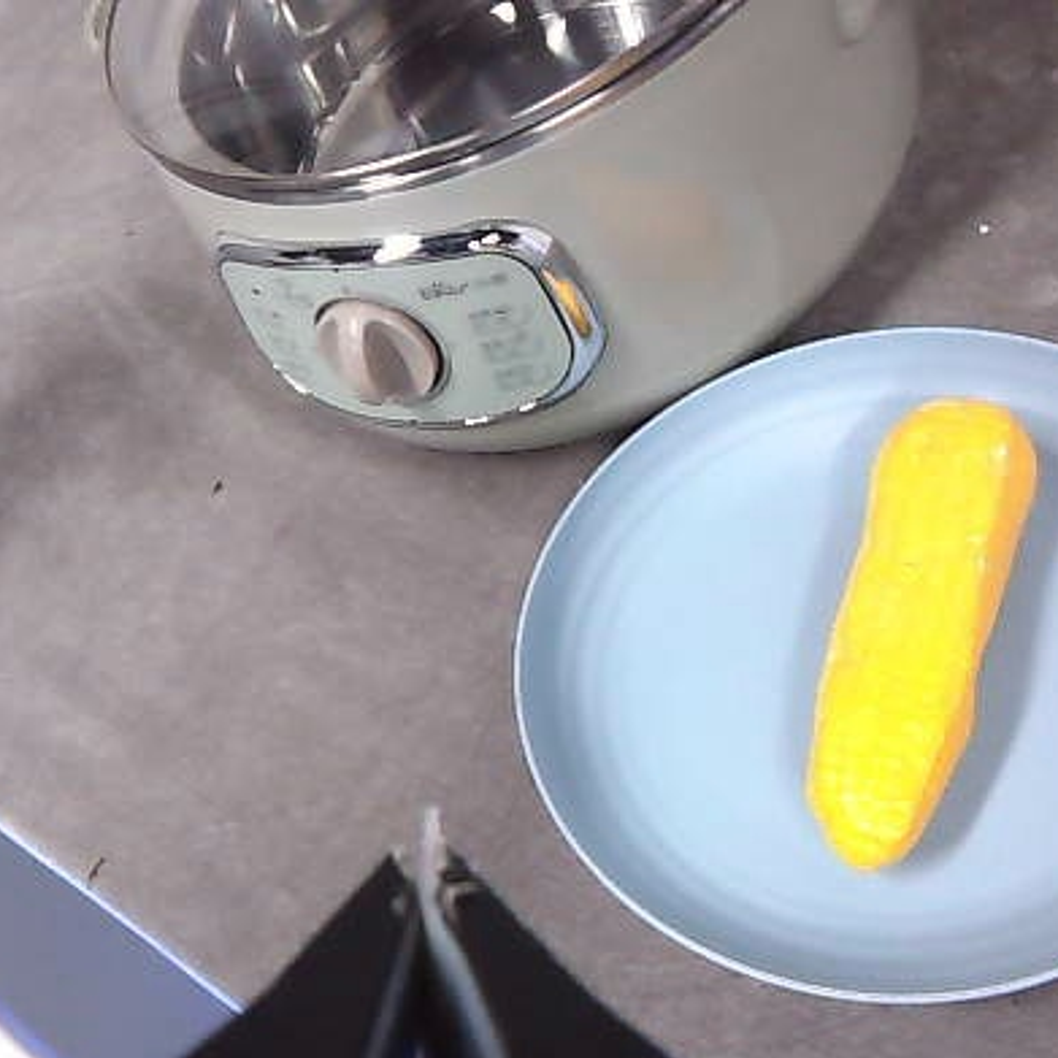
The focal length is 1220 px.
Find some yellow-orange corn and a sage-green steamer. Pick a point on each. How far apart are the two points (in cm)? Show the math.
Yellow-orange corn: at (924, 631), depth ≈ 30.8 cm
Sage-green steamer: at (729, 244), depth ≈ 34.9 cm
Gap in the image plane ≈ 11.7 cm
Depth gap = 34.9 - 30.8 = 4.1 cm
Total distance = √(gap in the image plane² + depth gap²) = √(11.7² + 4.1²) = 12.4 cm
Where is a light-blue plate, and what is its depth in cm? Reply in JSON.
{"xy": [675, 680], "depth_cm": 36.4}
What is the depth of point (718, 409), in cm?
38.4
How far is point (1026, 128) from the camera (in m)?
0.41
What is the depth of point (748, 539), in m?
0.38
